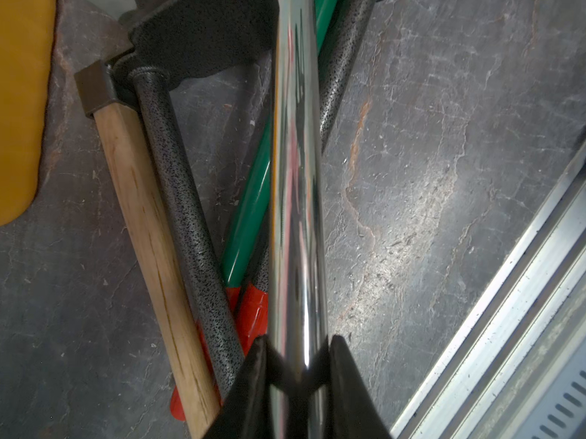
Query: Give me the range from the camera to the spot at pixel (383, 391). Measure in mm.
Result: Roughly 218 mm
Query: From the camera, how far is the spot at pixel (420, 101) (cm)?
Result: Roughly 20.0 cm
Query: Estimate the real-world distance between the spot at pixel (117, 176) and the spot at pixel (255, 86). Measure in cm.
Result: Roughly 12.4 cm
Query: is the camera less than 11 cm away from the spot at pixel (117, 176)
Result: No
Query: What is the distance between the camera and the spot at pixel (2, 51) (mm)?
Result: Roughly 171 mm
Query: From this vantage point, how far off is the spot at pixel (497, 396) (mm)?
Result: Roughly 213 mm
